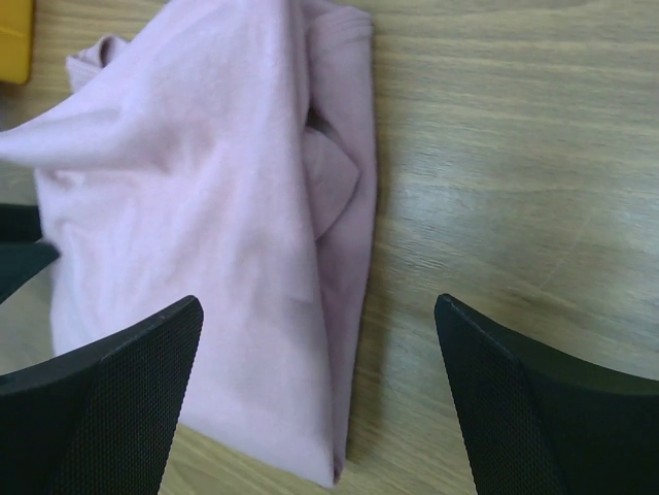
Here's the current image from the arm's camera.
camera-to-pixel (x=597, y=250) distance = 155 millimetres
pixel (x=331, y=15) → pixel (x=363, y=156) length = 65 millimetres
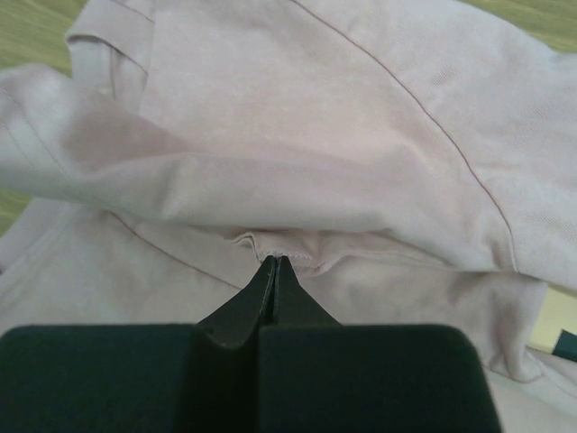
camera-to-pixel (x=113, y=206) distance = 131 millimetres
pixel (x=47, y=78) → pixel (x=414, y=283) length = 169 millimetres
